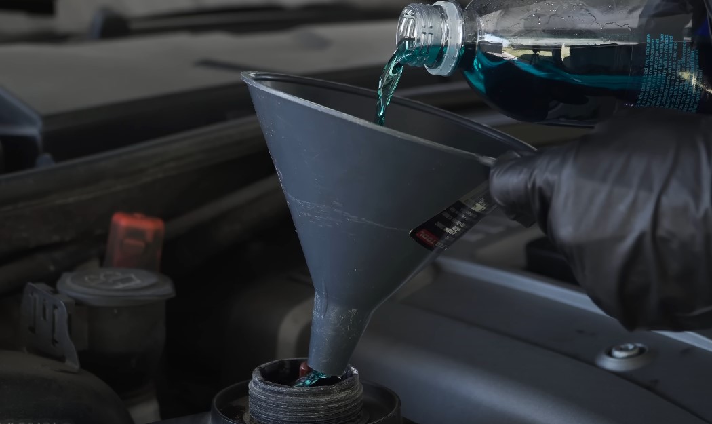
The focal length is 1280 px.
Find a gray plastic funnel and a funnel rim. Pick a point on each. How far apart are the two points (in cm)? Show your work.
Gray plastic funnel: at (364, 193), depth ≈ 63.3 cm
Funnel rim: at (399, 100), depth ≈ 73.4 cm
Offset in the image plane ≈ 5.8 cm
Depth offset = 73.4 - 63.3 = 10.1 cm
Total distance = √(offset in the image plane² + depth offset²) = √(5.8² + 10.1²) = 11.6 cm
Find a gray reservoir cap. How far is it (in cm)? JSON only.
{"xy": [115, 286], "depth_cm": 81.6}
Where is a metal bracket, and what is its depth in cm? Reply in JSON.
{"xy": [48, 323], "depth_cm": 80.3}
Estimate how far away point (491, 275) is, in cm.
91.5
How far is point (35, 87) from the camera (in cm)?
95.0
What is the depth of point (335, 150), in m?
0.625
